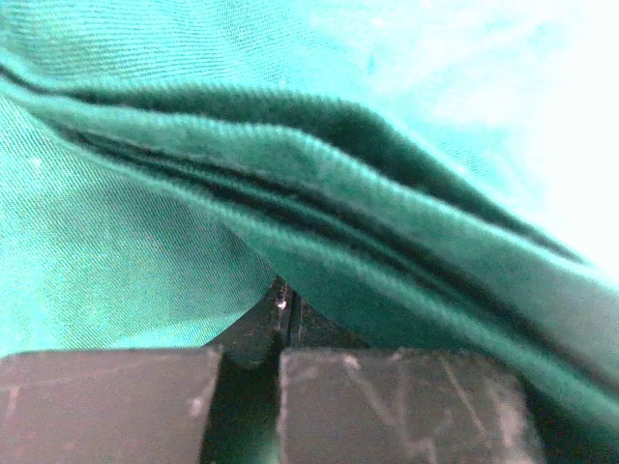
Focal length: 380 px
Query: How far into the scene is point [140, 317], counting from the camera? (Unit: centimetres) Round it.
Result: Approx. 10 centimetres
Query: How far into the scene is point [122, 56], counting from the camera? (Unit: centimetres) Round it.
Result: Approx. 8 centimetres
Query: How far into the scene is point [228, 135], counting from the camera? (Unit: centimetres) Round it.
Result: Approx. 8 centimetres
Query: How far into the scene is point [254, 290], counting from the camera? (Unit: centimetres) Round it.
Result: Approx. 11 centimetres
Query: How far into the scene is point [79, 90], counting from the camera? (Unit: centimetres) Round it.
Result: Approx. 8 centimetres
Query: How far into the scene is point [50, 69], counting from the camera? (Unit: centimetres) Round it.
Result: Approx. 8 centimetres
